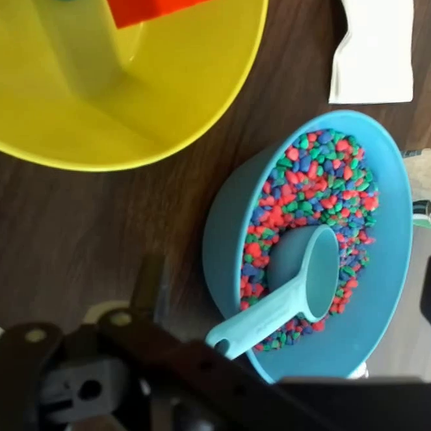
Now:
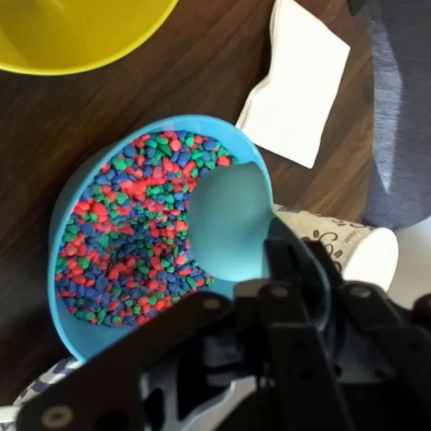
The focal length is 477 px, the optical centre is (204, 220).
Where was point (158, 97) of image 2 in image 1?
[253, 105]
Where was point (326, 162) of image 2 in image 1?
[423, 87]
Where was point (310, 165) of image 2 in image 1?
[409, 98]
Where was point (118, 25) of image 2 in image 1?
[217, 64]
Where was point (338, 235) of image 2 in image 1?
out of view
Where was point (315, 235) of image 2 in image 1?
out of view
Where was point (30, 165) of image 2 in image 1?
[168, 224]
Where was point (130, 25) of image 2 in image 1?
[229, 58]
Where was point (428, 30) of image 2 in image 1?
out of view
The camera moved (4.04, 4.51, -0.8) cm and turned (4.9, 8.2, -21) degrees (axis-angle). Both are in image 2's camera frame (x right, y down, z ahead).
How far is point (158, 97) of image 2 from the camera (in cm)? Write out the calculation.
Match in image 1: (253, 105)
Lens distortion: small
Corrected for the turn = (253, 105) rotated by (-4.9, -8.2, 21) degrees = (215, 160)
Parallax in y = 160 − 97 = 63 px
Pixels from centre = 160 − 220 = -60 px
Depth = (focal length × move down − pixels from centre × move ahead) ÷ parallax = (477 × 4.51 − (-60) × (-0.8)) ÷ 63 = (2151.27 − 48) ÷ 63 = 2103.27 ÷ 63 = 33.4 cm
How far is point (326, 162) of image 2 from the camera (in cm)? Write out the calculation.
Match in image 1: (423, 87)
Lens distortion: small
Corrected for the turn = (423, 87) rotated by (-4.9, -8.2, 21) degrees = (367, 204)
Parallax in y = 204 − 162 = 42 px
Pixels from centre = 204 − 220 = -16 px
Depth = (focal length × move down − pixels from centre × move ahead) ÷ parallax = (477 × 4.51 − (-16) × (-0.8)) ÷ 42 = (2151.27 − 12.8) ÷ 42 = 2138.47 ÷ 42 = 50.9 cm
